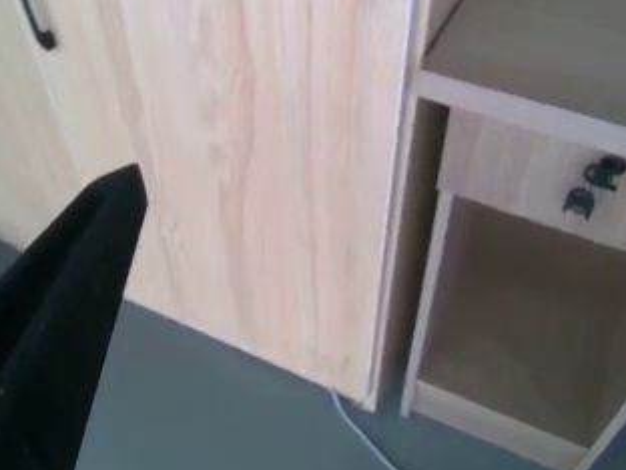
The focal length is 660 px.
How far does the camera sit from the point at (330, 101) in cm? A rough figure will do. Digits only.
60
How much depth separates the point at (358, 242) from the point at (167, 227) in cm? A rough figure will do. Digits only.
15
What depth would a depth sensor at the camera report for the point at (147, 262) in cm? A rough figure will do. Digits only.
97
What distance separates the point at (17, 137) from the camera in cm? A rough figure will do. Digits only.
89
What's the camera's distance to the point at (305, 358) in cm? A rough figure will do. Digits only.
97
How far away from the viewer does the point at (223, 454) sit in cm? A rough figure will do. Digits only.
102
